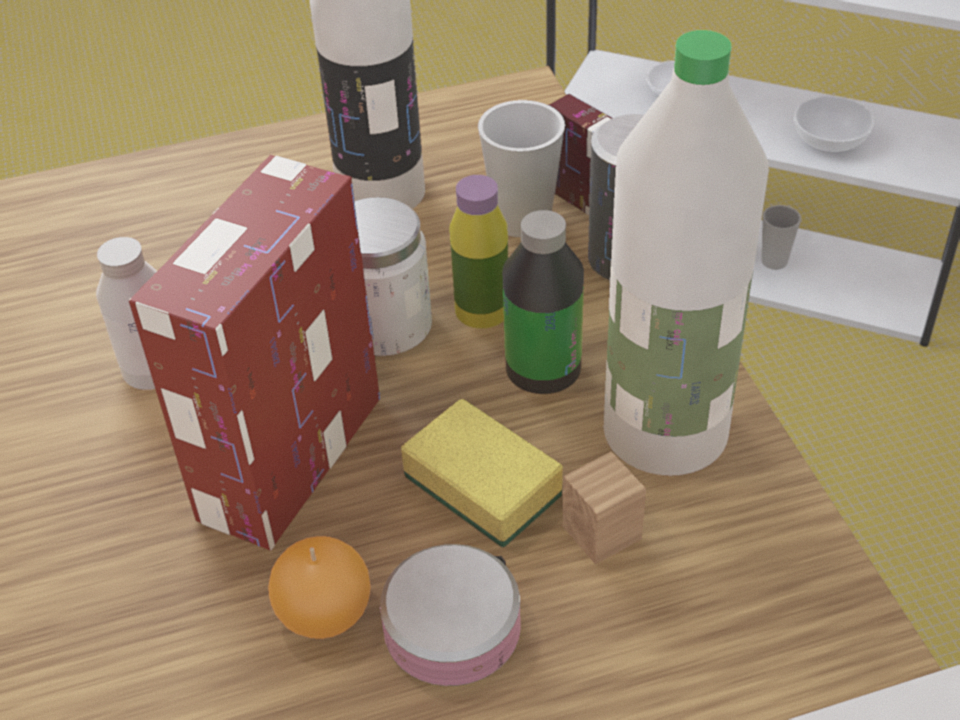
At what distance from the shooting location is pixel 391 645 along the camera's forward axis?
2.599 ft

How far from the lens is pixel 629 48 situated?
9.659 feet

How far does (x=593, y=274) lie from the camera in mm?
1050

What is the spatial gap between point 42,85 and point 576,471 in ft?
7.945

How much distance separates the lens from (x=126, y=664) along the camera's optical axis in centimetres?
81.2

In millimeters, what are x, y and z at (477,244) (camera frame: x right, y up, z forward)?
(-2, 83, 951)

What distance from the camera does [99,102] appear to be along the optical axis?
9.403 ft

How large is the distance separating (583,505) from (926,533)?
4.309ft

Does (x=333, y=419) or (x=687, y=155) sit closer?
(x=687, y=155)

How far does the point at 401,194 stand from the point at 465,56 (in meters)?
1.925

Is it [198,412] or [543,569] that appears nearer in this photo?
[198,412]

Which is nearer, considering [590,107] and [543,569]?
[543,569]

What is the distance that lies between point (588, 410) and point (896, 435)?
1.315 metres

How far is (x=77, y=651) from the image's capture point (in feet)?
2.690

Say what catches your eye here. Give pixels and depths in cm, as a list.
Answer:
- cup (523, 166): 102.4 cm
- block (603, 507): 81.8 cm

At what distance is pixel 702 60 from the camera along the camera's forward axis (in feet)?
2.304

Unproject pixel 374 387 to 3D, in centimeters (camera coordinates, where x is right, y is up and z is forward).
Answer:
(-7.6, -2.0, 94.5)

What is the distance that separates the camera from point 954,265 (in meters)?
2.400
